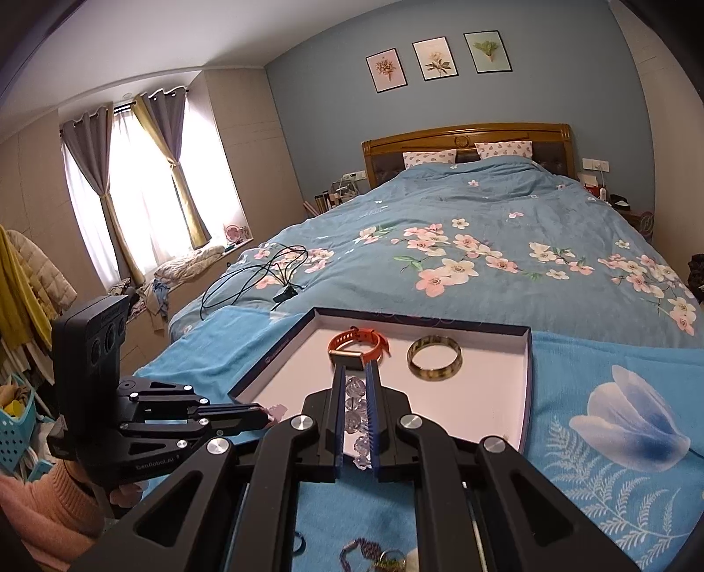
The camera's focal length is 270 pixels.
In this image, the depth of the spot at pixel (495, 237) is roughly 0.73m.
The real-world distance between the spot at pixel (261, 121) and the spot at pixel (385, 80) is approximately 1.33m.
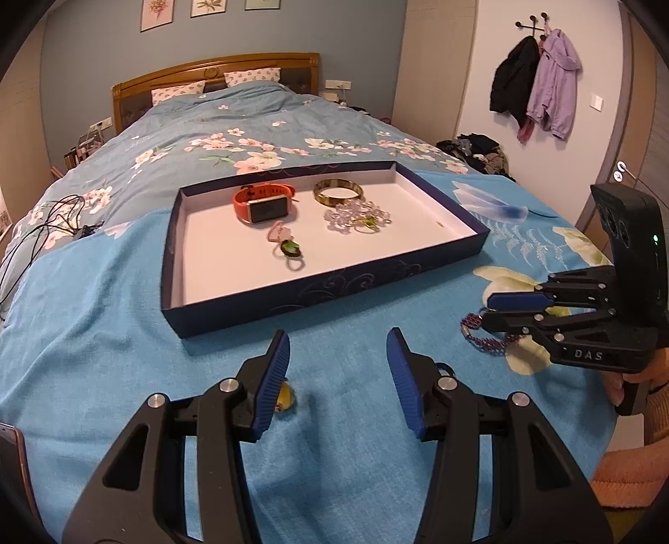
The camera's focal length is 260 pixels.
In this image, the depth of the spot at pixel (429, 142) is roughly 1.99m.
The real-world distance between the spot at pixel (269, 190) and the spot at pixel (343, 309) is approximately 0.18m.
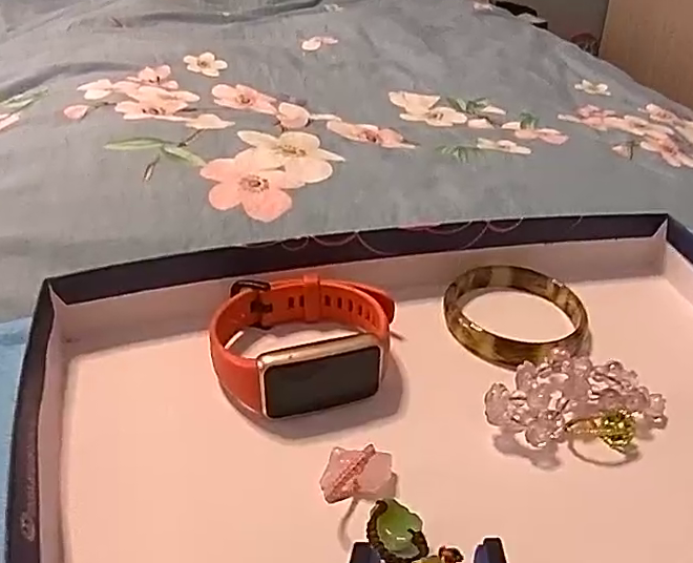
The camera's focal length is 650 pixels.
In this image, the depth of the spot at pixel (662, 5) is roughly 2.05m.
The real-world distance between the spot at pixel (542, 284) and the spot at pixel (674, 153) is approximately 0.58m.
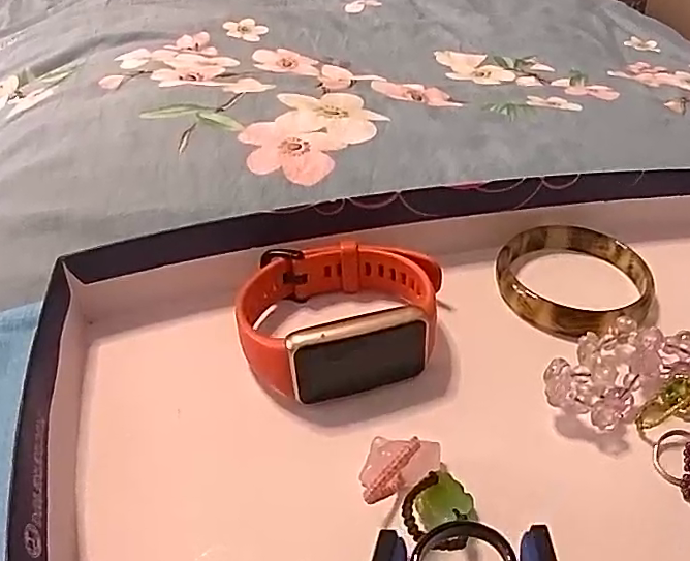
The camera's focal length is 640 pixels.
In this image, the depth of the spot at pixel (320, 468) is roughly 0.17m.
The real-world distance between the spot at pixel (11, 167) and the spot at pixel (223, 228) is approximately 0.33m.
